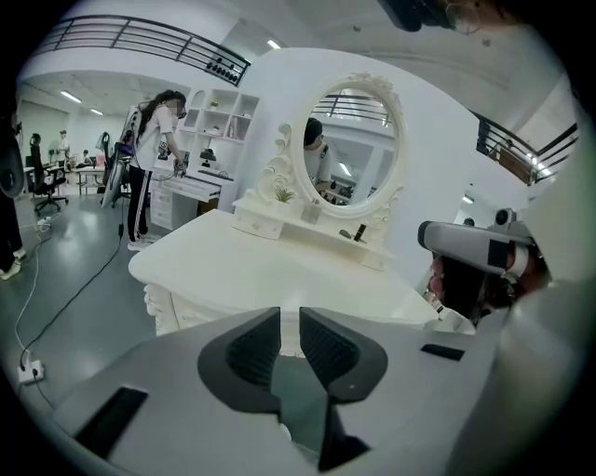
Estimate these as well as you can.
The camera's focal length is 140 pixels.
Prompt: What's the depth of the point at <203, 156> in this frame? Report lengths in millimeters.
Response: 2102 mm

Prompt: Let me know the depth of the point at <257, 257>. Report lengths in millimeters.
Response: 375 mm

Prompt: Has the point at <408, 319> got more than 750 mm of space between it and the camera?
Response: nope

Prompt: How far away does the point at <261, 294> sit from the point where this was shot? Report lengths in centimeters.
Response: 26.5 cm

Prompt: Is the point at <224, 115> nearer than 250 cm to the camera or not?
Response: yep

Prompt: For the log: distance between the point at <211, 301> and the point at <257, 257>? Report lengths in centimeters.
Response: 18.4 cm

